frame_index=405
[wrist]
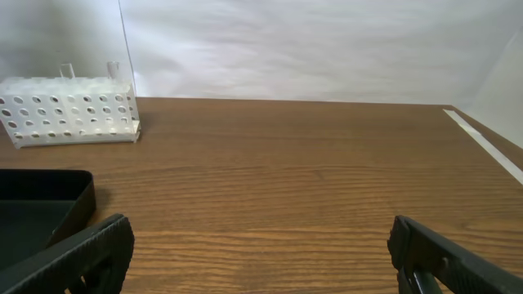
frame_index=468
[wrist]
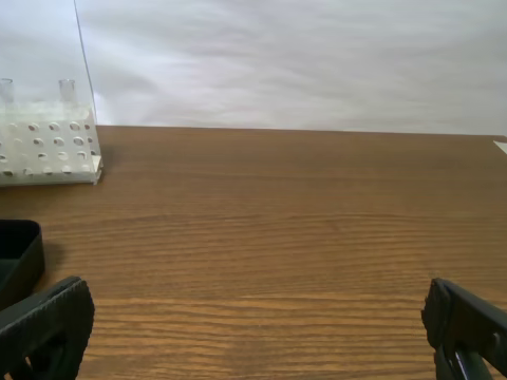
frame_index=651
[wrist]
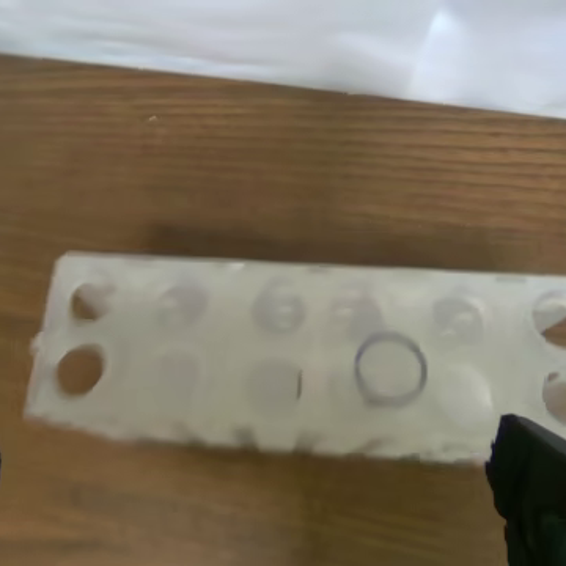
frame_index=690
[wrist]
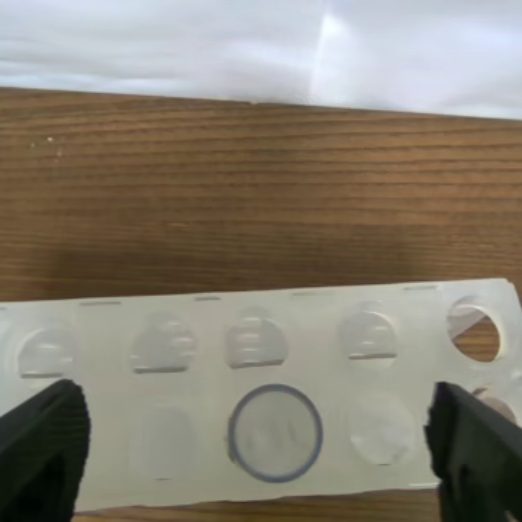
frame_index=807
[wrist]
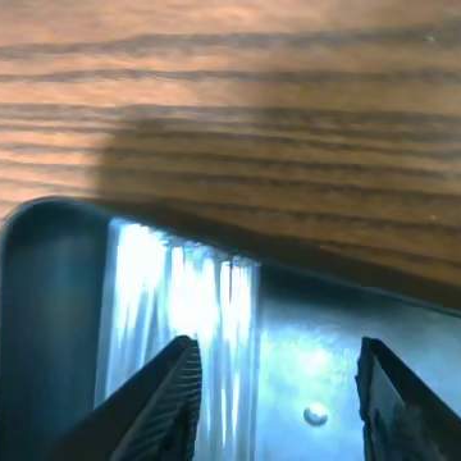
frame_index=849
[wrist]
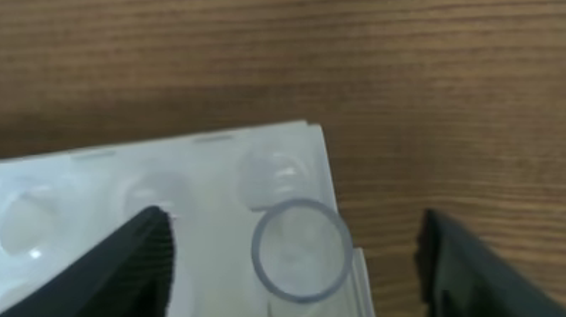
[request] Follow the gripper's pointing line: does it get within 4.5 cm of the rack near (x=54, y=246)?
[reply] no
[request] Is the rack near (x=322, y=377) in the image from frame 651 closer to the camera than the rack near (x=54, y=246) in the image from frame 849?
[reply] no
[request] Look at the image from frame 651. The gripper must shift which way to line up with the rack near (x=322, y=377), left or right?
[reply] right
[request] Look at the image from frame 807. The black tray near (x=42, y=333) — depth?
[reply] 13.2 cm
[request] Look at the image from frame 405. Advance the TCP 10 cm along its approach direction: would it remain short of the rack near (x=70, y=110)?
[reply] yes
